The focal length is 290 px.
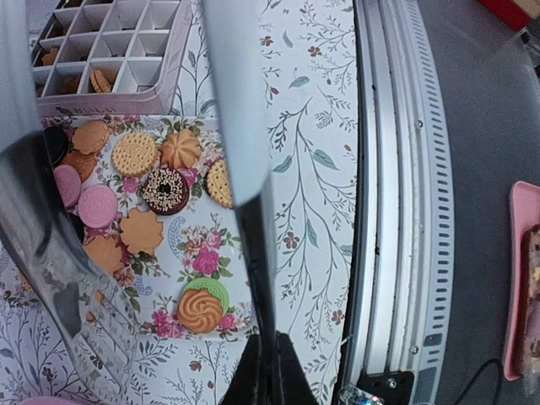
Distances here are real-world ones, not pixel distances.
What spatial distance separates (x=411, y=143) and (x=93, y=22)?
1.395 ft

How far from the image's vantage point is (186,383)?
0.236m

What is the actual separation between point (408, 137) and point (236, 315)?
0.284 meters

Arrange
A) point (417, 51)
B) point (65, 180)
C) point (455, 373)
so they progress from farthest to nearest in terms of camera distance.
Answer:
point (417, 51)
point (455, 373)
point (65, 180)

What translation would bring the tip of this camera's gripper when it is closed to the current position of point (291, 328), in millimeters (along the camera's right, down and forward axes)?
(23, 75, 167)

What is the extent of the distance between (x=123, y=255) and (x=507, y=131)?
578 mm

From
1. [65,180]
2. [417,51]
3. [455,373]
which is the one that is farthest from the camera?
[417,51]

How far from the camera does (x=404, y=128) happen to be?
324 mm

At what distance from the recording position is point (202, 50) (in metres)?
0.312

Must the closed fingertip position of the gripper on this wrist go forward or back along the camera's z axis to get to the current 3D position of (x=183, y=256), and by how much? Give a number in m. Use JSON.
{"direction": "forward", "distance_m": 0.165}

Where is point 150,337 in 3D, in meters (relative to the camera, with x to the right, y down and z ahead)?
(-0.113, 0.134, 0.241)

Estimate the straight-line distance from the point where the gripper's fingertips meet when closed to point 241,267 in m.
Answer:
0.173

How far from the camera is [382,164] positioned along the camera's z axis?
1.018 feet

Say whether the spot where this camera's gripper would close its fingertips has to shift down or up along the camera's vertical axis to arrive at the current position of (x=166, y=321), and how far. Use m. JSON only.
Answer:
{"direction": "down", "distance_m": 0.065}

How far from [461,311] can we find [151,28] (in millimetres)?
506

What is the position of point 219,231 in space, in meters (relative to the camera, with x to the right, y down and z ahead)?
(-0.045, 0.031, 0.269)

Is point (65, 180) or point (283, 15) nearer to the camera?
point (65, 180)

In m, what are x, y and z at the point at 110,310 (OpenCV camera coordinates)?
(-0.151, 0.107, 0.233)

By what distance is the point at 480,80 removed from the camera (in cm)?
37.3

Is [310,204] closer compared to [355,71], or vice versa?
[310,204]

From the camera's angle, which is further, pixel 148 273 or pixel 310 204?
pixel 310 204

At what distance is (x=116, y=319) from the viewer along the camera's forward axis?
234 mm

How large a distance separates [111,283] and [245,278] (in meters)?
0.129

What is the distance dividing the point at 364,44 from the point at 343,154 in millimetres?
181

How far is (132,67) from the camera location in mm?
250

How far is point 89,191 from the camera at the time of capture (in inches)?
9.83

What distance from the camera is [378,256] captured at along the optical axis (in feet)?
0.949
